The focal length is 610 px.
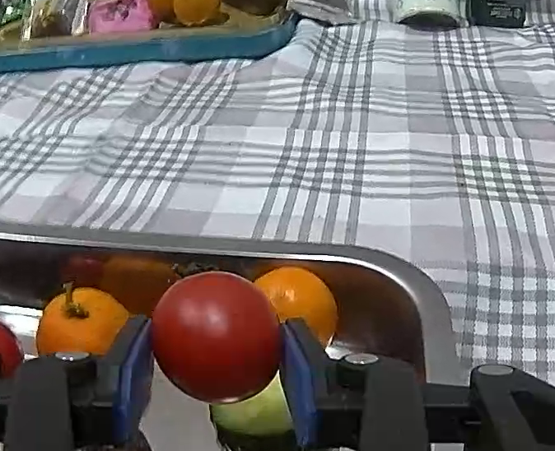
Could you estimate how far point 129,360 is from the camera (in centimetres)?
11.2

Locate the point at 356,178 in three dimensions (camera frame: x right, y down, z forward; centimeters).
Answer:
(4.2, -2.5, 32.5)

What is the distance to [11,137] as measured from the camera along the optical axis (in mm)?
390

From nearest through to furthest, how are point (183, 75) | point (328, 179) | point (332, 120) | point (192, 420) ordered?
point (192, 420), point (328, 179), point (332, 120), point (183, 75)

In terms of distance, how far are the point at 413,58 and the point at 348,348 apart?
29.3cm

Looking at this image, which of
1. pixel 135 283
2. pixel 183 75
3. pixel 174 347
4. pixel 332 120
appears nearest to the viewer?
pixel 174 347

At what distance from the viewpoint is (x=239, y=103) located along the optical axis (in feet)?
1.354

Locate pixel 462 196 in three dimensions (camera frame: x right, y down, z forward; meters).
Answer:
(0.094, -0.014, 0.303)

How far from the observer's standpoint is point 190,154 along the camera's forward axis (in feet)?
1.174

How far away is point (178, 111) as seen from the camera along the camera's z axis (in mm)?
408

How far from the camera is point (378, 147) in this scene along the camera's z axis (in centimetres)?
35.0

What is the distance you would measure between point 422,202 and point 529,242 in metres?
0.058

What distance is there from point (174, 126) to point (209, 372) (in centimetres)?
28.6

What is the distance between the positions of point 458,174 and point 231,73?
0.205 meters

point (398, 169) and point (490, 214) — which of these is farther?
point (398, 169)

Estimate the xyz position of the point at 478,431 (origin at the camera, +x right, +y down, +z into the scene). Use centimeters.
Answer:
(3.1, 3.2, 8.7)

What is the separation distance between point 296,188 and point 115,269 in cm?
10.4

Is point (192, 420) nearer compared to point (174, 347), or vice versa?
point (174, 347)

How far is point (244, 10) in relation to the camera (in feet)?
1.642

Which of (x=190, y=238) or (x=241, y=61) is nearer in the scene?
(x=190, y=238)

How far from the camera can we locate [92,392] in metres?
0.096

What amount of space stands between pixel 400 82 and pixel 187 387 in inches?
13.64

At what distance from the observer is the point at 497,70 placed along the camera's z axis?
0.442 meters
